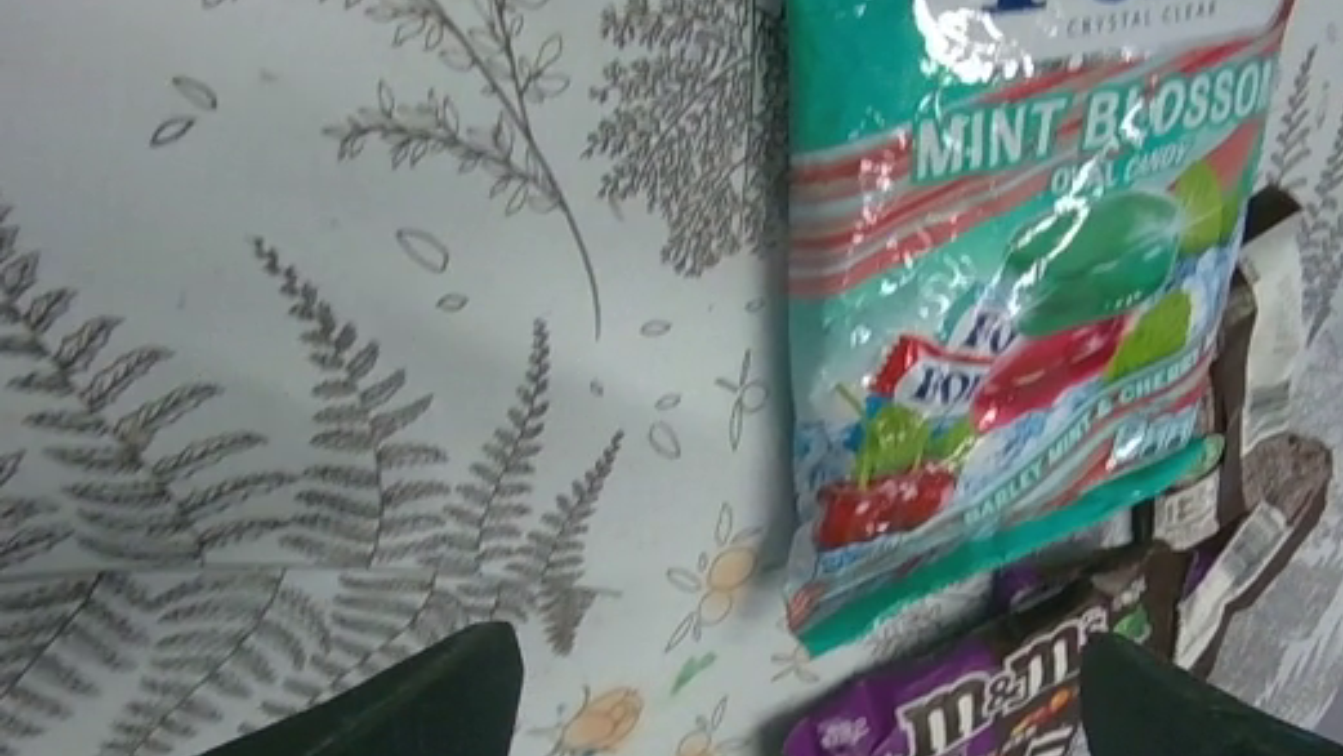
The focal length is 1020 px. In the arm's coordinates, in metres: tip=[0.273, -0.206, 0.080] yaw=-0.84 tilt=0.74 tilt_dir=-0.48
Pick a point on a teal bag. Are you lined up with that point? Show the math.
Teal bag: pixel (1032, 277)
Where the gripper would land if it went straight down: (587, 481)
Error right in the picture ≈ 0.081 m
Error up in the picture ≈ 0.028 m
Picture right, in the arm's axes = (cos(yaw), sin(yaw)) = (cos(-0.84), sin(-0.84)) = (0.667, -0.745)
Picture up, in the arm's axes = (-sin(yaw), cos(yaw)) = (0.745, 0.667)
Move = error right * picture right + error up * picture up = 0.081 * (0.667, -0.745) + 0.028 * (0.745, 0.667) = (0.075, -0.042) m
Goal = tip + move = (0.273, -0.206) + (0.075, -0.042) = (0.348, -0.248) m
Length of the move = sqrt(0.075^2 + (-0.042)^2) = 0.086 m
Lined up (within 0.02 m)? 0.086 >= 0.02, so no
